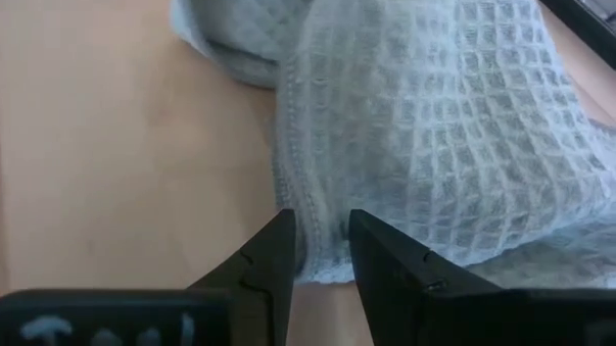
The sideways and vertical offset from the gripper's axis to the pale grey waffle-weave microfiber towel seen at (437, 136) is 0.04m right and 0.02m up.
